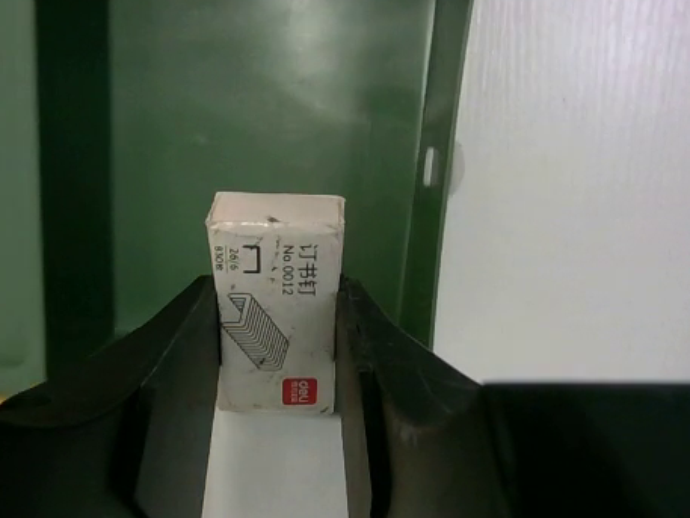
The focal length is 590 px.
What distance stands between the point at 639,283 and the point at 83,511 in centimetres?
26.0

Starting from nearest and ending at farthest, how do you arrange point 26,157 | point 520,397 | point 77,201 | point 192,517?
point 520,397 → point 192,517 → point 26,157 → point 77,201

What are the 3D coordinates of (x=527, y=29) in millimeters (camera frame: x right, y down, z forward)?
(77, -97, 248)

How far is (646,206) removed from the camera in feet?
0.861

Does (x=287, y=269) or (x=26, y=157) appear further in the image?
(x=26, y=157)

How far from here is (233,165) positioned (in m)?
0.258

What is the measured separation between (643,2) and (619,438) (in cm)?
26.5

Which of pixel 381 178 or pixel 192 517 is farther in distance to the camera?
pixel 381 178

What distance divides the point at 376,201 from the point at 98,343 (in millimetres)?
138

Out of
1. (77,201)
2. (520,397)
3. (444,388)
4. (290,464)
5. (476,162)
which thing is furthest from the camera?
(290,464)

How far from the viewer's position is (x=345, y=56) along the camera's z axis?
0.250 meters

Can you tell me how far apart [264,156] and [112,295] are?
3.75 inches

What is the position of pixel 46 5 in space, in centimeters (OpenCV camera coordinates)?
(-10.4, -8.8, 19.2)

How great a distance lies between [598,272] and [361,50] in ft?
0.465

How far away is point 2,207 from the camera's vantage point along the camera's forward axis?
7.51 inches

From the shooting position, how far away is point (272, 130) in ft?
0.838

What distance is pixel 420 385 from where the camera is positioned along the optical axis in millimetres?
82

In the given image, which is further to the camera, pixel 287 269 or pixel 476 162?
pixel 476 162

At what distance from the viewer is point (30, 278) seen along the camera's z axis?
19.5cm

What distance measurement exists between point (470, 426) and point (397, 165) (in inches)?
8.73

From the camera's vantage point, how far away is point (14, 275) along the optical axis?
0.195m

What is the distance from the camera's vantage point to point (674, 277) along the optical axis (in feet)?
0.880

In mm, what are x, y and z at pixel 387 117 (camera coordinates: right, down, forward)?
(18, -62, 254)
